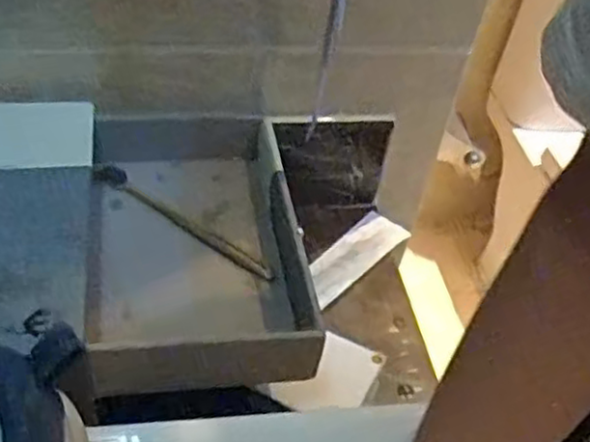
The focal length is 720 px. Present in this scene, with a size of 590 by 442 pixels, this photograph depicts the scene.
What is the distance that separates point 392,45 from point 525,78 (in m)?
0.790

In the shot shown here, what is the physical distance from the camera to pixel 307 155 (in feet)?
2.185

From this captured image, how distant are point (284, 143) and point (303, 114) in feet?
0.106

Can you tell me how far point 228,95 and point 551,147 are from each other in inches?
31.69

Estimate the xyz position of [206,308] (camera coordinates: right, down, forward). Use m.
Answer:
(-0.065, 0.064, 0.523)

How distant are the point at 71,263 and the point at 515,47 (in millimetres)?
1036

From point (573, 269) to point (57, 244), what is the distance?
32.5cm

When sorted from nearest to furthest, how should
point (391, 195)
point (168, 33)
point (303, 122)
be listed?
1. point (168, 33)
2. point (303, 122)
3. point (391, 195)

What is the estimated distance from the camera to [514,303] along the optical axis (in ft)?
1.169

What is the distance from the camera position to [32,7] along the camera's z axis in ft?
1.723

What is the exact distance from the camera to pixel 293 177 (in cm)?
67.7

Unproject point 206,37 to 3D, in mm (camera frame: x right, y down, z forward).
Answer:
(-74, -153, 594)

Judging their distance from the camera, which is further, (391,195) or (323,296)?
(391,195)

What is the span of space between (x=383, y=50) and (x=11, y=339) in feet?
1.242

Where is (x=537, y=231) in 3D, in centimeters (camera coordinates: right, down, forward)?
(11.7, 0.5, 35.1)

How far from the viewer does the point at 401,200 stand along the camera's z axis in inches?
29.35

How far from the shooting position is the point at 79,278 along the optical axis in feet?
1.563

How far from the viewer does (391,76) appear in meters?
0.639

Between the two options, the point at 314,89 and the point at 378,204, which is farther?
the point at 378,204

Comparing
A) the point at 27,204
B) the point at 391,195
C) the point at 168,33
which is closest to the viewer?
the point at 27,204

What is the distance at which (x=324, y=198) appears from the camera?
2.324 ft

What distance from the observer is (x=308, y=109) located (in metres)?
0.630

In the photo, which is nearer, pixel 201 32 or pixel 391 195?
pixel 201 32
